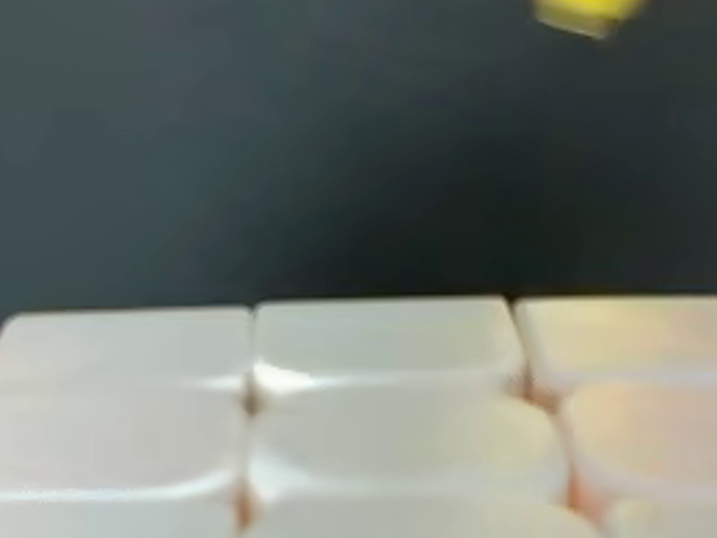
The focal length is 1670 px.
Depth to point column 39, row 114, please.
26.6 cm
Who's closer to the camera, point column 312, row 147 or point column 48, row 393?
point column 48, row 393
Can you see whether point column 354, row 382 or point column 437, row 216 is farther from the camera?
point column 437, row 216
In this picture, how far from the camera is point column 354, row 12?
28.1 cm
How distant is point column 312, row 147 from point column 437, row 216?
2.6 cm
What's the distance to point column 481, row 131 from the camera position?
29.3 cm
